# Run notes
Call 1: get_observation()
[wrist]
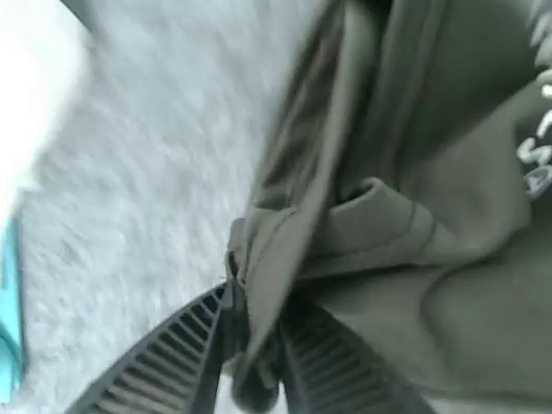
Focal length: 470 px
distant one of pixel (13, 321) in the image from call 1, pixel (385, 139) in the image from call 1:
pixel (13, 321) in the image from call 1
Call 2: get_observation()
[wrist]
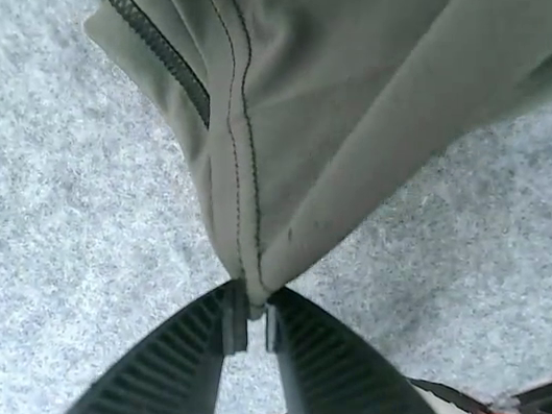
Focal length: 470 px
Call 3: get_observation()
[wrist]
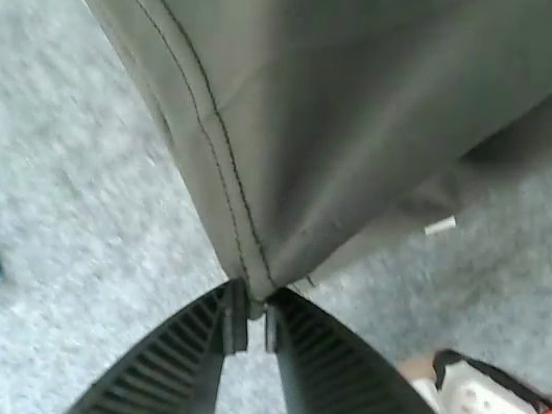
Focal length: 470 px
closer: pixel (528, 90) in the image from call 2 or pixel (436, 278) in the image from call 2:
pixel (528, 90) in the image from call 2
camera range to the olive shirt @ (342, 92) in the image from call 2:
0.170 m
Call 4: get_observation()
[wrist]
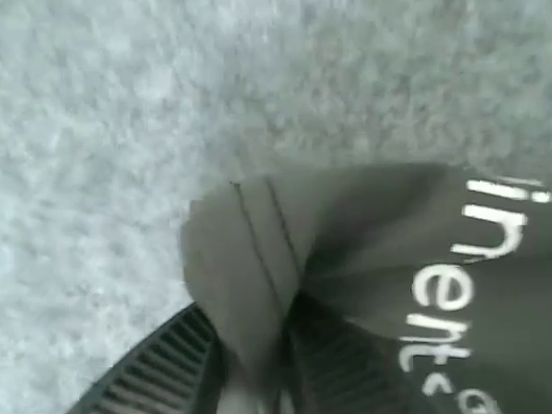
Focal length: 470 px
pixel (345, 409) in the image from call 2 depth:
0.085 m
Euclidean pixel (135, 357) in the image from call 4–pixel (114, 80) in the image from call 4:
0.060 m
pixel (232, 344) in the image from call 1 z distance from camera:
0.120 m
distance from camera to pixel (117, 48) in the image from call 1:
0.157 m
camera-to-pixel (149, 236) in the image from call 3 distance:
0.215 m
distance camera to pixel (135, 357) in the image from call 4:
0.097 m
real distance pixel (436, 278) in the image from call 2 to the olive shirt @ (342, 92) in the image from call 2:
0.100 m
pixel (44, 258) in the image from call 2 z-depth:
0.205 m
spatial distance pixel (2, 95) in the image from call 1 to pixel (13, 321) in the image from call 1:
0.099 m
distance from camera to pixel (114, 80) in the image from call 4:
0.106 m
